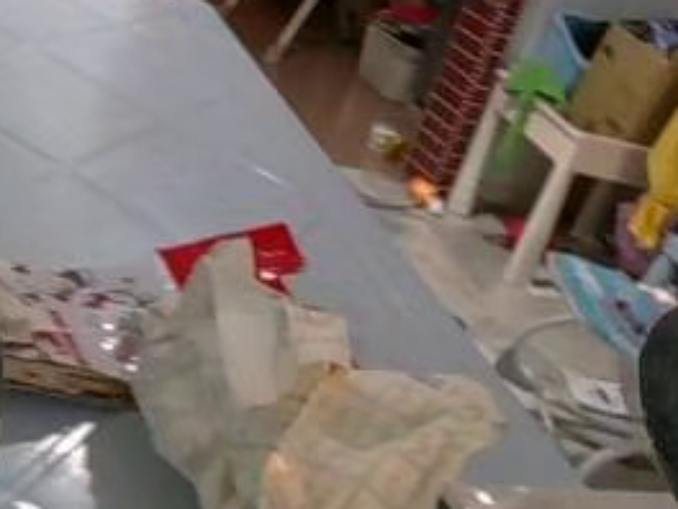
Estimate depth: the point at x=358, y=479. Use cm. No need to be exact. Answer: 29 centimetres.
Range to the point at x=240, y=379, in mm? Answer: 264 millimetres.
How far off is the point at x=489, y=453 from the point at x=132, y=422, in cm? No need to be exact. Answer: 12 centimetres.
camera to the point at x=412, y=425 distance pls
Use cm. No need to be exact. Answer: 31 centimetres.
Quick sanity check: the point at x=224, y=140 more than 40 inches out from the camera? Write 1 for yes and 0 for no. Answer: 0
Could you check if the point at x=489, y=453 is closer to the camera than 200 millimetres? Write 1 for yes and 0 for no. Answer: 0
